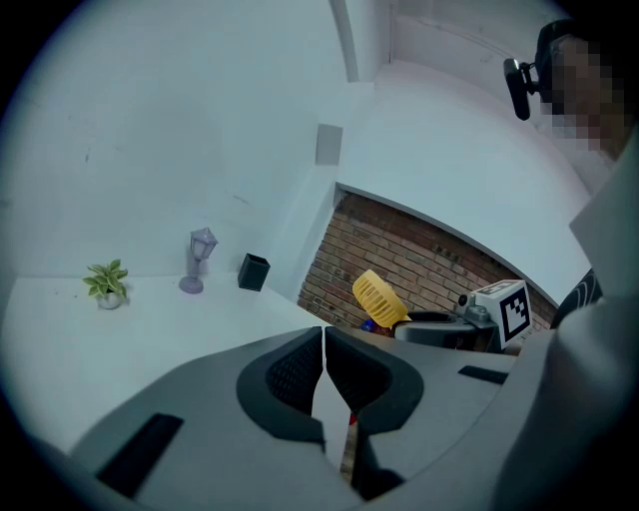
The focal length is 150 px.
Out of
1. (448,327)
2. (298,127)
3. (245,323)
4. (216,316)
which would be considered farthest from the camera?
(298,127)

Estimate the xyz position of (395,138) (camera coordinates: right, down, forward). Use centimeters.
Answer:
(46.1, -70.8, 72.7)

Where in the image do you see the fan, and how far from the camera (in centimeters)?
[379, 297], 15.7 centimeters

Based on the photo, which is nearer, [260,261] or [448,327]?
[448,327]

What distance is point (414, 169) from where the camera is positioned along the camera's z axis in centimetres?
70.6

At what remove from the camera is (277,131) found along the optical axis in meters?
0.47

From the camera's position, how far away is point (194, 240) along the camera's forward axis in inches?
12.88

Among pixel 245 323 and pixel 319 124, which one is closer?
pixel 245 323

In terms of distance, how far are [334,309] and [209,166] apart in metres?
0.96

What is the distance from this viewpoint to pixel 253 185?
51.6 centimetres

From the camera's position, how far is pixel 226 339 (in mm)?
283

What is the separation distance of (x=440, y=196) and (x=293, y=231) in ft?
2.81

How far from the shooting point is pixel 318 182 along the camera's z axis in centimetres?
81.0

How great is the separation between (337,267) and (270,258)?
1.385 ft

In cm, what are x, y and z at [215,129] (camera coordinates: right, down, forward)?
(-28.6, -34.1, 28.9)

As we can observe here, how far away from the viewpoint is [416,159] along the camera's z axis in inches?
27.55

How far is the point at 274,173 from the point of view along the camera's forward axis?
22.84 inches

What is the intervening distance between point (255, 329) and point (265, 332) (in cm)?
2.8
